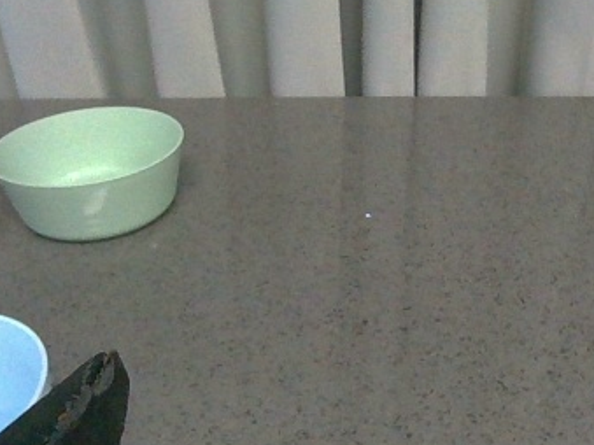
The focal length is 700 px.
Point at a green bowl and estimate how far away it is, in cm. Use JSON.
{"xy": [123, 183], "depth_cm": 39.8}
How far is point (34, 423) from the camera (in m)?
0.080
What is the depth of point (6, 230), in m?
0.433
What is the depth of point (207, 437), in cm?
29.1
